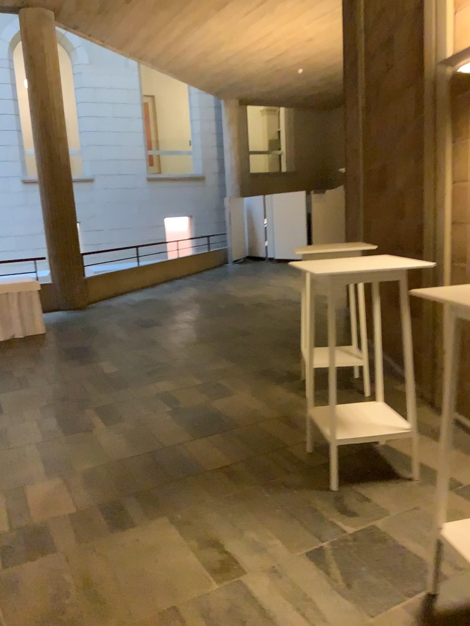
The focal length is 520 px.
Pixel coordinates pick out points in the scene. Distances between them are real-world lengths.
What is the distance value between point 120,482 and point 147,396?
1.39 meters

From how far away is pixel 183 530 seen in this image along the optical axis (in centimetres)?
246

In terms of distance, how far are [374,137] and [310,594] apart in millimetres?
4021

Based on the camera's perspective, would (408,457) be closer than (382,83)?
Yes

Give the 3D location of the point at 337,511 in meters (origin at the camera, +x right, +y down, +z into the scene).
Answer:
(0.50, 0.99, 2.53)

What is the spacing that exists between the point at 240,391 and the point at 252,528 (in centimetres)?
188

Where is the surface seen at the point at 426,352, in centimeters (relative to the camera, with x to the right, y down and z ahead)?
(146, 35, 397)

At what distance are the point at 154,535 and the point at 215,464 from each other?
0.72 meters

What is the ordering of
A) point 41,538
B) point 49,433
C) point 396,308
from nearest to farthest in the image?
point 41,538 < point 49,433 < point 396,308

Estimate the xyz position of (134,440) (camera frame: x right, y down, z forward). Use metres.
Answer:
(-0.67, 0.90, 3.50)

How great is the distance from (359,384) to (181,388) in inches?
58.4

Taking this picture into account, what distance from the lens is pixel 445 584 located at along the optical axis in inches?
78.1

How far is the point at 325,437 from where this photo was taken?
2779mm

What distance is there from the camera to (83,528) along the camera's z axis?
2.54 metres

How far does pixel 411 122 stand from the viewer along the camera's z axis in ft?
13.2

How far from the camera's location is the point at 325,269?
2.73 metres

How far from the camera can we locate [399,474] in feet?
9.28

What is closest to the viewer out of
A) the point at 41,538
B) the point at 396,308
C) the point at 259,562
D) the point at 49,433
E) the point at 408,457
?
the point at 259,562

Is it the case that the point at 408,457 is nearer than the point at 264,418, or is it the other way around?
the point at 408,457

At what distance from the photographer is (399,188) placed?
14.5ft

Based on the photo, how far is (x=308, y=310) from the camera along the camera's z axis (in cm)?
306

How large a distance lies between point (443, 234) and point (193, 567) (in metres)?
2.63

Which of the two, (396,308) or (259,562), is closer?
(259,562)
